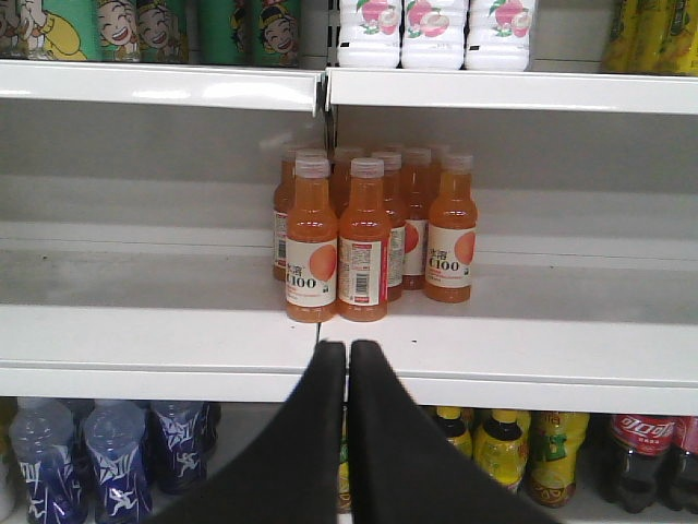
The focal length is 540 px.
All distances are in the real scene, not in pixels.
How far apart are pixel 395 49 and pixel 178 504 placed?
53.0cm

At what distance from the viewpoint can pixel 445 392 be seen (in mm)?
557

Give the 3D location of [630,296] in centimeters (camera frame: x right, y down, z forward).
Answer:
(40.2, 7.2, 76.9)

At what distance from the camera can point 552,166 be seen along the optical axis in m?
0.84

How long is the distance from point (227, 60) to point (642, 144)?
62.0 cm

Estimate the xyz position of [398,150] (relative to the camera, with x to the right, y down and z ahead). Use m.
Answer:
(0.073, -0.134, 0.756)

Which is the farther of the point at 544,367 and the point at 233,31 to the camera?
the point at 233,31

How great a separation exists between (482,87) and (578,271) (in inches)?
19.92

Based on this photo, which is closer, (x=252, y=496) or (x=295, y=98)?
(x=252, y=496)

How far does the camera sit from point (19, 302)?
687 mm

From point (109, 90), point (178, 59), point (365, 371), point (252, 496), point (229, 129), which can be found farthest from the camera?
point (229, 129)

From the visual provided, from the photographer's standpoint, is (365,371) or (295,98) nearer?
(365,371)

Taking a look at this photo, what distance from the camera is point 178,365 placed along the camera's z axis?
0.56 m

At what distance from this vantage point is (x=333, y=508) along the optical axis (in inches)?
2.42

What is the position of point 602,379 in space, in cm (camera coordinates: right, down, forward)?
(26.4, 13.8, 56.0)

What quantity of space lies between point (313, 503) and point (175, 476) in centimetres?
79.5

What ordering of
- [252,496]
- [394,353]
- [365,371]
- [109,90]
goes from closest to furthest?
[252,496] → [365,371] → [109,90] → [394,353]

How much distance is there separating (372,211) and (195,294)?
27.3 cm

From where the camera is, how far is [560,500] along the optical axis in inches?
30.32

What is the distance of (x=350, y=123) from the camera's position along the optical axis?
832mm

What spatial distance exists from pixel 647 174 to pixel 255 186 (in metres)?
0.60

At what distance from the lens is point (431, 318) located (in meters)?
0.68

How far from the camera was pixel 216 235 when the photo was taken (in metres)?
0.87
